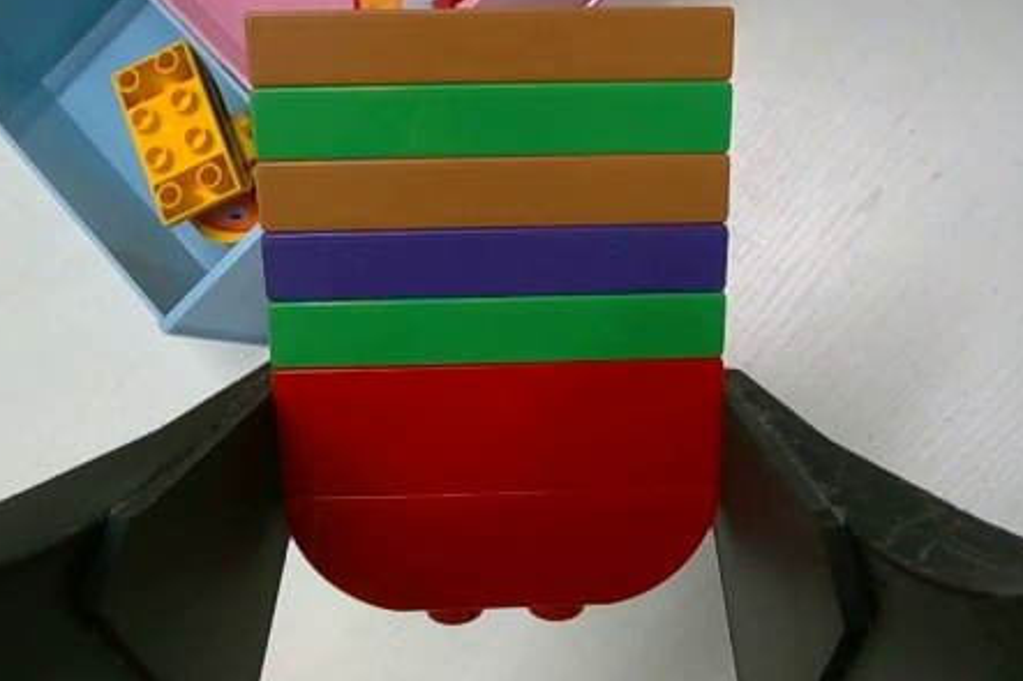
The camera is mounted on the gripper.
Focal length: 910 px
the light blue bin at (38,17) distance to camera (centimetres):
37
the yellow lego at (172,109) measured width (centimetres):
3
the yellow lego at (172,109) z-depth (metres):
0.33
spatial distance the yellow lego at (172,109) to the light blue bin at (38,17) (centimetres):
10
